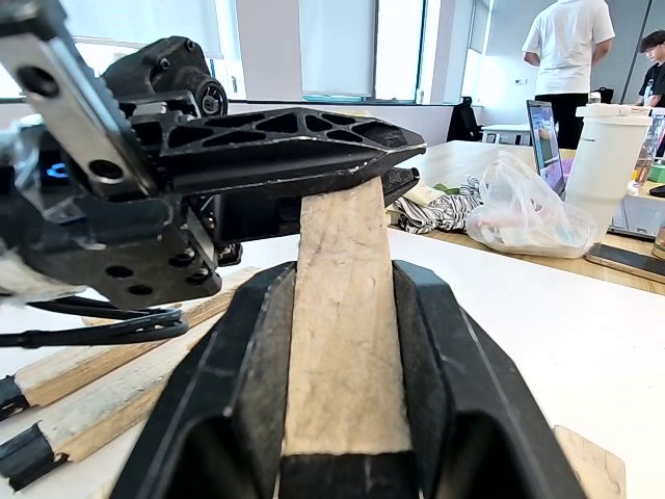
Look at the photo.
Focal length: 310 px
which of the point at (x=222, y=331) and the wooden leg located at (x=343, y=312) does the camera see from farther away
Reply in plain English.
The wooden leg located at (x=343, y=312) is further.
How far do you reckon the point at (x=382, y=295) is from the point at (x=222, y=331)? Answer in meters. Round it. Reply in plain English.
Looks like 0.04 m.
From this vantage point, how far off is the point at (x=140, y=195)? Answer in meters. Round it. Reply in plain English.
I'd estimate 0.09 m.
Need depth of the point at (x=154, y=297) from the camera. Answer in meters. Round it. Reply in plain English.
It's about 0.12 m away.
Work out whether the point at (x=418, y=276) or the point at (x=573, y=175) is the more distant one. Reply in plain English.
the point at (x=573, y=175)
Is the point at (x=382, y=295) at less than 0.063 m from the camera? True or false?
False
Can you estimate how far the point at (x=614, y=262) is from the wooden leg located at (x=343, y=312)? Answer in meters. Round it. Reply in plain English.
Around 0.54 m, point to point.
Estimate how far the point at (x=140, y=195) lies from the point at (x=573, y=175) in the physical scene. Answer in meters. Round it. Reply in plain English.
roughly 0.65 m
